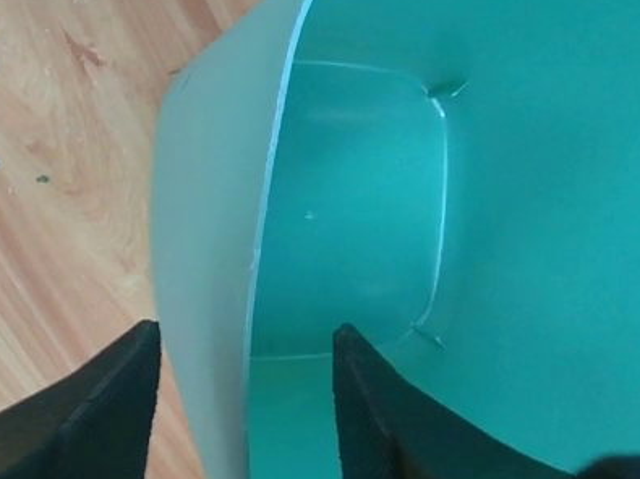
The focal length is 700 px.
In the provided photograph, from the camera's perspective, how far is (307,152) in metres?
0.391

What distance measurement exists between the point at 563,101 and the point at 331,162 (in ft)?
0.430

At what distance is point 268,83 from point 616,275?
0.229m

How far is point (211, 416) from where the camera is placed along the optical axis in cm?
15.1

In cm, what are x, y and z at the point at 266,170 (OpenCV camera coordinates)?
(-0.9, -1.2, 11.9)

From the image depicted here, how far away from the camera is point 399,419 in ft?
0.301

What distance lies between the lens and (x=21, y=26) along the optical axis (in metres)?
0.332

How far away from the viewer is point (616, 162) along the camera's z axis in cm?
29.8

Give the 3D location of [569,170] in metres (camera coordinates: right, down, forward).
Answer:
(0.112, -0.031, 0.323)

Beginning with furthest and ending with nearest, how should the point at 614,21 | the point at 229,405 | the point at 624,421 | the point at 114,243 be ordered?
the point at 114,243, the point at 624,421, the point at 614,21, the point at 229,405

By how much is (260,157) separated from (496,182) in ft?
0.892

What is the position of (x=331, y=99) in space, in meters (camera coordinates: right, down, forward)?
(0.006, -0.077, 0.388)

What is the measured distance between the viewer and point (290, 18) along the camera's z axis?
0.400 ft

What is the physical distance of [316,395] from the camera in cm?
37.4

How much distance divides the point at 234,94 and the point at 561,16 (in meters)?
0.167

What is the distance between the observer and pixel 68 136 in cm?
34.8

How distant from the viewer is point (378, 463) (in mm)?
90

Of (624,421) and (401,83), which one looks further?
(401,83)

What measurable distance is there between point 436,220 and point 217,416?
0.975 feet

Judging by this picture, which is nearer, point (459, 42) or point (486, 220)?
point (459, 42)

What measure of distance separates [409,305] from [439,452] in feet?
1.148

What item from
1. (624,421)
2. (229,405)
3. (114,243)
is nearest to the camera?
(229,405)

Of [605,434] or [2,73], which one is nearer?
[605,434]
